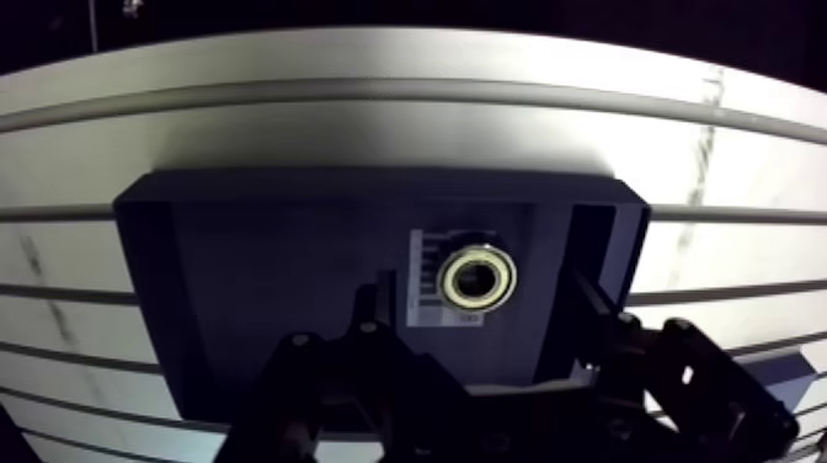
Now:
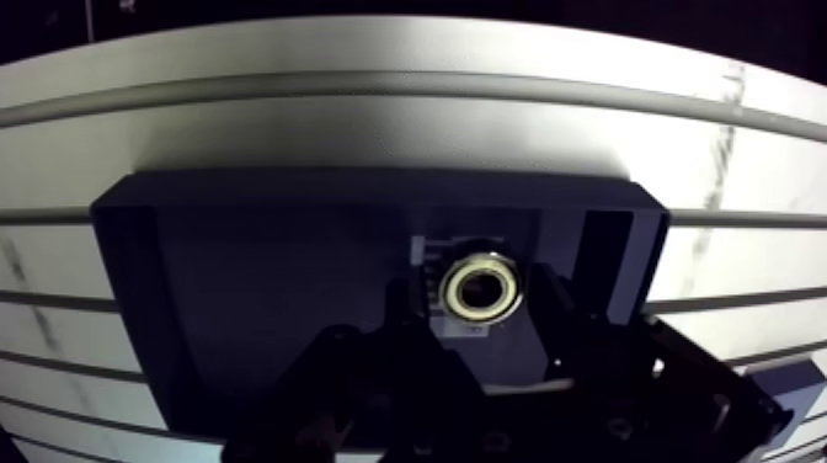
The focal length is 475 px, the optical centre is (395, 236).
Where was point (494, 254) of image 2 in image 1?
[487, 246]
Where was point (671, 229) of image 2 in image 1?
[652, 222]
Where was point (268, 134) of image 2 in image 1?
[278, 136]
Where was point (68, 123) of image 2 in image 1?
[88, 126]
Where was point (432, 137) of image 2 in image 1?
[429, 138]
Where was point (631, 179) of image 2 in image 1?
[616, 176]
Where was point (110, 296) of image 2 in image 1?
[130, 289]
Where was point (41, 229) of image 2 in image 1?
[59, 226]
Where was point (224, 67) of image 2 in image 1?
[237, 74]
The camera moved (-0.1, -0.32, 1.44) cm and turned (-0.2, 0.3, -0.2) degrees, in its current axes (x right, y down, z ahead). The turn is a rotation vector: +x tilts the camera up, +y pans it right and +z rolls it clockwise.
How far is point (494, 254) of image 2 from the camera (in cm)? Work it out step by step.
Same point in image 1: (487, 246)
Lens distortion: small
Corrected for the turn = (487, 246) rotated by (0.2, -0.3, 0.2) degrees = (484, 245)
Shift in x = 484 - 494 = -10 px
Pixels from centre = 484 - 395 = 89 px
Depth = (focal length * move right - pixels from centre * move ahead) / shift = (475 * (-0.1) - 89 * 1.44) / (-10) = (-47.5 - 128.16) / (-10) = -175.66 / (-10) = 17.6 cm
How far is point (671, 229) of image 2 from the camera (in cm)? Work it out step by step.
Same point in image 1: (652, 222)
Lens distortion: too large to triangulate
Depth by eye ~ 18.6 cm
